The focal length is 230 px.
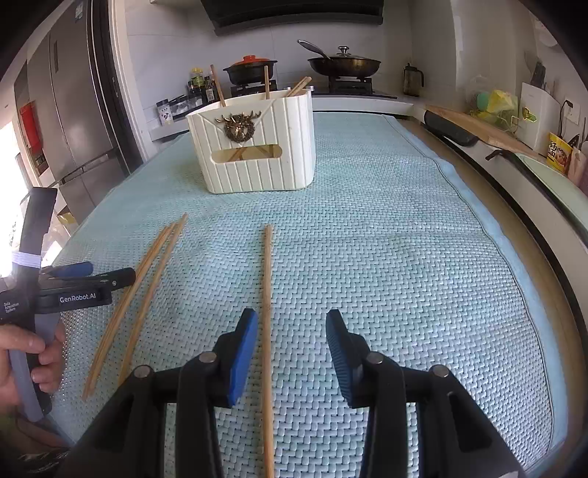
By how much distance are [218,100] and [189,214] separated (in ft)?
3.721

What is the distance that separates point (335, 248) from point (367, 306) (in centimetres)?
6.7

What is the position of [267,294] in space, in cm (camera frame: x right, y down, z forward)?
(-1.9, 3.3, 18.2)

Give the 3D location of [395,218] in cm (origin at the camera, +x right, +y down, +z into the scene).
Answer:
(12.0, -4.1, 23.6)

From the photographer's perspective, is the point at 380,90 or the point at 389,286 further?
the point at 380,90

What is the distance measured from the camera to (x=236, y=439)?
0.337 ft

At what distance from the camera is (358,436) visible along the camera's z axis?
98mm

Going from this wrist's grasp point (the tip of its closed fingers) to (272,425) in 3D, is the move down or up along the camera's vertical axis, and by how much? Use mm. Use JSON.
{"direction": "down", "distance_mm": 69}

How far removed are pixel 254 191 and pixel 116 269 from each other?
216 mm

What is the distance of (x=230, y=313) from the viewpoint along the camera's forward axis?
0.174m

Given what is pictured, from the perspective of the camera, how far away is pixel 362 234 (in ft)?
0.735

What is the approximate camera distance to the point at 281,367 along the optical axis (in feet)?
0.456

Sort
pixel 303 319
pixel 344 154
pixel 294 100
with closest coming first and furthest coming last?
pixel 303 319 → pixel 294 100 → pixel 344 154

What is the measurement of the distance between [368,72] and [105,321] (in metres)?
1.096

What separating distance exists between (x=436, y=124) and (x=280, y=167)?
496mm

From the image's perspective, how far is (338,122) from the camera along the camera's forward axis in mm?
546

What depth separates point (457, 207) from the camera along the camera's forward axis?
241mm

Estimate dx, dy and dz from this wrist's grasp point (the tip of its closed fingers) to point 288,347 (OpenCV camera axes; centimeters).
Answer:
(-0.2, 2.8, 2.0)

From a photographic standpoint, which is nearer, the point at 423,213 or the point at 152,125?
the point at 423,213

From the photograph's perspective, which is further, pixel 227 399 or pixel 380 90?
pixel 380 90

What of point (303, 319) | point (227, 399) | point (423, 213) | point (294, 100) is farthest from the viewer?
point (423, 213)

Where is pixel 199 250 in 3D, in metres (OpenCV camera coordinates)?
(-0.096, -0.004, 0.225)

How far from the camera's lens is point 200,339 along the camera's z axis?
158mm

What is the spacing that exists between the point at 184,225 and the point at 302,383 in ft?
0.768

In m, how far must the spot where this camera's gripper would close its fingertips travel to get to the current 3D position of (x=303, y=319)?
0.038

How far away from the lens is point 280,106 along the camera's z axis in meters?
0.211

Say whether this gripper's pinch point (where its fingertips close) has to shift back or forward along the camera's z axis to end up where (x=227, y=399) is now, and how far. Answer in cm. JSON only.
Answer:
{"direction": "back", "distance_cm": 6.7}
